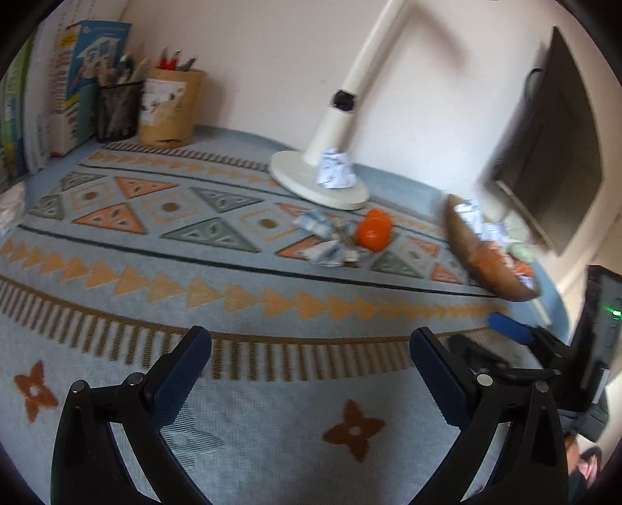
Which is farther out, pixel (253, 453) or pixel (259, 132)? Pixel (259, 132)
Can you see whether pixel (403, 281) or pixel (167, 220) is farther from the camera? Pixel (403, 281)
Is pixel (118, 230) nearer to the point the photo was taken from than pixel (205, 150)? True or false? True
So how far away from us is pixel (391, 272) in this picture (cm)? 25.3 centimeters
